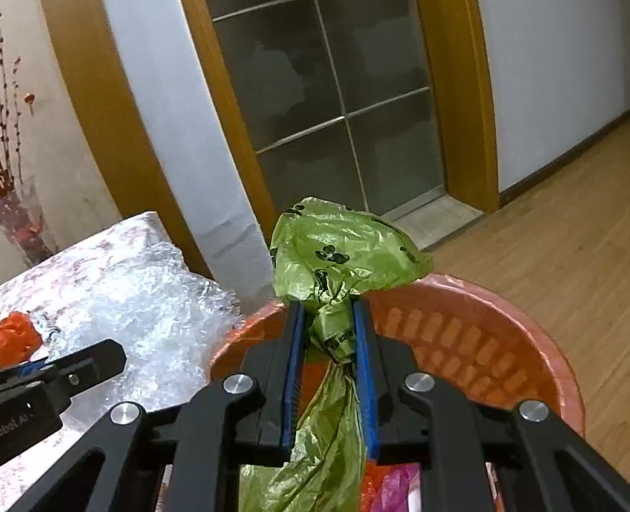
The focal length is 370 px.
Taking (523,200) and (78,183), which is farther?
(523,200)

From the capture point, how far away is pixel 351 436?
119 millimetres

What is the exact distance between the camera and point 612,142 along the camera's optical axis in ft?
5.818

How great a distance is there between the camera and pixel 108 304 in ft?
0.594

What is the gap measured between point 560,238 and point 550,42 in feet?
3.190

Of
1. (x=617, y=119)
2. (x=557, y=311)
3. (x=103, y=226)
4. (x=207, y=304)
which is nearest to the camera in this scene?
(x=207, y=304)

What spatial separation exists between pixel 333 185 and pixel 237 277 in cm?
59.3

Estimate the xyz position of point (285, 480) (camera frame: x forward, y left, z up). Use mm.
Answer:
(113, 11, -79)

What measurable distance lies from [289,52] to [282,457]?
1.385 metres

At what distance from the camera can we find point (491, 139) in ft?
4.534

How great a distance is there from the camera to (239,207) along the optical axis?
1099mm

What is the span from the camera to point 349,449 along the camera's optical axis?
0.117 metres

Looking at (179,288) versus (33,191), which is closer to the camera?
(179,288)

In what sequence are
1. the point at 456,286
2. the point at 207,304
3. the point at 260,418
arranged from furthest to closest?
the point at 456,286
the point at 207,304
the point at 260,418

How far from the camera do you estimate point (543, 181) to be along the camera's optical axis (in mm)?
1663

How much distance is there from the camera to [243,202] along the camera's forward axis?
109.8cm

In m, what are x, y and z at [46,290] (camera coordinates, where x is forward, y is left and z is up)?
(0.466, 0.415, -0.064)

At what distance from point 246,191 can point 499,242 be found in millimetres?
1033

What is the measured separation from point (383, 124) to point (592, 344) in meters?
1.189

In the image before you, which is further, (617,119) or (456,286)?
(617,119)

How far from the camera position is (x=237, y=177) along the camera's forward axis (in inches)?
41.56

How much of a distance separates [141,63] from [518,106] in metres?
1.509

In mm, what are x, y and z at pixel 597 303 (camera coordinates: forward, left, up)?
(1005, -962, -189)
